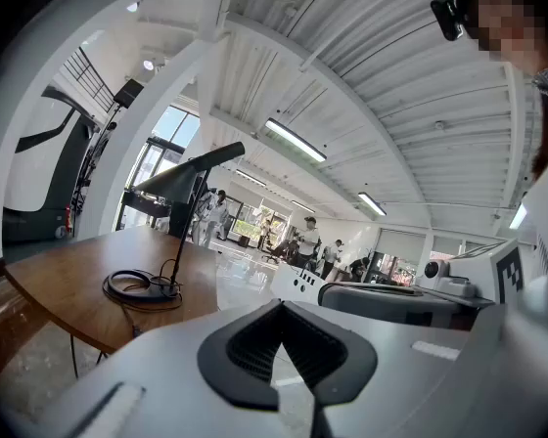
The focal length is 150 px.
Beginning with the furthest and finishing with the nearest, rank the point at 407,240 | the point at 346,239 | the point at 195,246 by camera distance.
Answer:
the point at 346,239
the point at 407,240
the point at 195,246

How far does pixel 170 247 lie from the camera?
0.81 metres

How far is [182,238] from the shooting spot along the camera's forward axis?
39.4 centimetres

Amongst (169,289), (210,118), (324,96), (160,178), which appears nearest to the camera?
(160,178)

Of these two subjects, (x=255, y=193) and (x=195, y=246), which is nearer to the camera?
(x=195, y=246)

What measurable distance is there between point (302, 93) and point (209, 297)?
2439 mm

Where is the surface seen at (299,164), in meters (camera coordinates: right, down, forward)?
(0.589, -1.261, 3.288)

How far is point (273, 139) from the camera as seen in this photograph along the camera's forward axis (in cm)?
301.2

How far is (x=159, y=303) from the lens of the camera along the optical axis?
334 millimetres

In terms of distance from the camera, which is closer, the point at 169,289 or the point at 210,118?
the point at 169,289

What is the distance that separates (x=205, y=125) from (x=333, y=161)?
296.6cm

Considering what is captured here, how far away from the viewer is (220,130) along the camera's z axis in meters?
3.39

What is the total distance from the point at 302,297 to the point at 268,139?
307.4 centimetres

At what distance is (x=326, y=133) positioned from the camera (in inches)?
89.67

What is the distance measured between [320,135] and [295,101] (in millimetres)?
769

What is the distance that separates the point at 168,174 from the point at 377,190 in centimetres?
396.9

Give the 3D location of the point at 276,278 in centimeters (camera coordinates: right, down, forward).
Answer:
(4.1, 112.7, 266.8)

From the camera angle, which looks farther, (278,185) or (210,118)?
(278,185)

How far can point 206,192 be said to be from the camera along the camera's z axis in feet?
6.01

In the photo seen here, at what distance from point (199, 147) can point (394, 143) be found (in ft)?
22.41

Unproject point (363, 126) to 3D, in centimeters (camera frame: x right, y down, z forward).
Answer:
(128.6, -137.9, 177.2)

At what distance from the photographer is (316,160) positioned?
10.485 feet

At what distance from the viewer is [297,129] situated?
8.126ft
